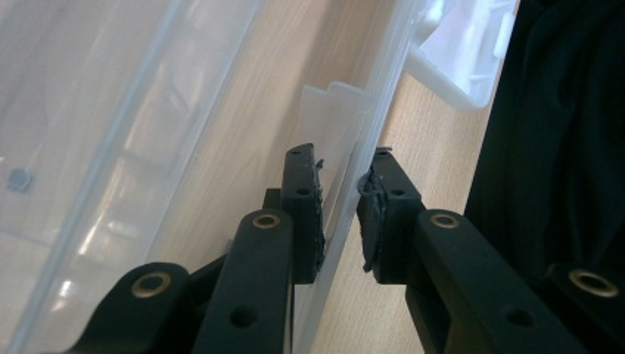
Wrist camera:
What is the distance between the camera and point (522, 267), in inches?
7.6 in
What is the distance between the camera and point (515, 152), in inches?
8.0 in
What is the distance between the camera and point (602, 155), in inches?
7.2 in
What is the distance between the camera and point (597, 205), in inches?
7.0 in
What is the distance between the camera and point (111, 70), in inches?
7.1 in
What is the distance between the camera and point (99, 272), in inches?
6.6 in
